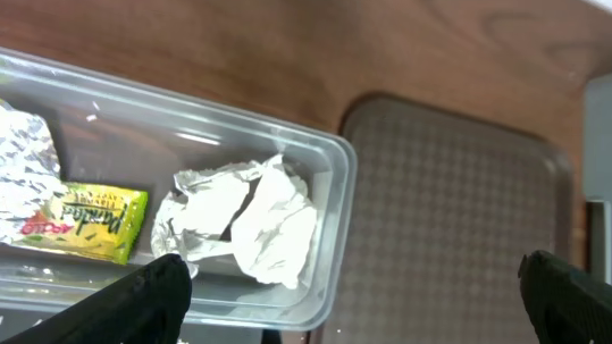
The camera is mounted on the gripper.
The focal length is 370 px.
[request] To get my fingers lined up with the foil located at <23, 162>, which way and how far do I move sideways? Round it.
[reply] 24 centimetres left.
[request] Quick check: fingertips to the foil located at <23, 162>, along the approach axis, how far? Round it.
[reply] 16 centimetres.
